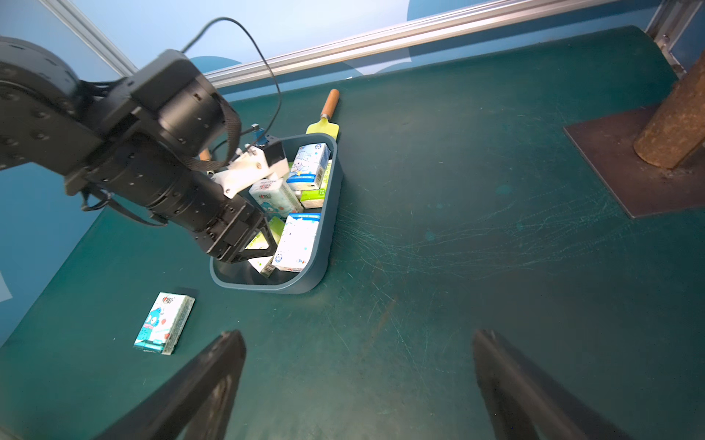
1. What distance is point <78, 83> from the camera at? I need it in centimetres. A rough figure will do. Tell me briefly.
Maybe 18 cm.
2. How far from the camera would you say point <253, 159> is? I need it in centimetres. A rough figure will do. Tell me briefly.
Around 29 cm.
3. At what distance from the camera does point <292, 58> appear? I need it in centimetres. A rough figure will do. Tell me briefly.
55 cm.
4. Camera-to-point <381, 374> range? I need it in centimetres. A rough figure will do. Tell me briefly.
Estimated at 27 cm.
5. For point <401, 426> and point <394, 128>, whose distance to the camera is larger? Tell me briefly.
My answer is point <394, 128>.
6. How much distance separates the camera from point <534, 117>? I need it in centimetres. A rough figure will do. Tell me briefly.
Somewhere near 39 cm.
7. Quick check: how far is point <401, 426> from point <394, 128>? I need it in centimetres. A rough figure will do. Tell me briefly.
Straight line: 41 cm.
